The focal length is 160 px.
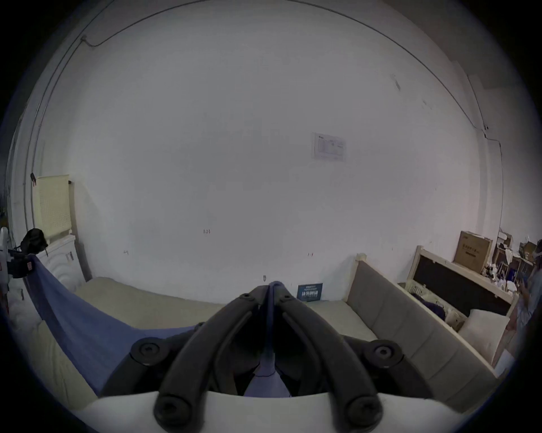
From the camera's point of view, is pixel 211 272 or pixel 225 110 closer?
pixel 225 110

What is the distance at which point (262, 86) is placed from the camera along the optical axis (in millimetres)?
714

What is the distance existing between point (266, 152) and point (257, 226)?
39.6 centimetres

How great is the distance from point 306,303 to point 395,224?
35.22 inches

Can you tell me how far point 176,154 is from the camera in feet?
2.389

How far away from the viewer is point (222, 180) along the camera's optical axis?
31.23 inches

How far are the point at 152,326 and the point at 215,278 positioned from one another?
48.2cm

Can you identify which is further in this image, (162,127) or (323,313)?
(323,313)

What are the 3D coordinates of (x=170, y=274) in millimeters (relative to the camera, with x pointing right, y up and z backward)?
(-630, -364, -840)

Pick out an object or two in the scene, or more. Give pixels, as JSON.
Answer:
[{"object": "shirt", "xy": [75, 316]}, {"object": "grey padded headboard", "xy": [410, 331]}, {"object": "cluttered crate", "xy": [457, 291]}]

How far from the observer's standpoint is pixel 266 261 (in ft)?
2.967

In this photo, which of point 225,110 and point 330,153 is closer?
point 225,110

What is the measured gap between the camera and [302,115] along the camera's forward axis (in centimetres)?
77.7

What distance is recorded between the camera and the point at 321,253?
94.1 centimetres

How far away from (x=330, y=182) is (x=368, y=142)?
412 millimetres

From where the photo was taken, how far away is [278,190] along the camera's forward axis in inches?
33.10

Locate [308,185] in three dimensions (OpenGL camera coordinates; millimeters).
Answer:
(209, 175, -857)

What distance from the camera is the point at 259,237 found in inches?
34.40
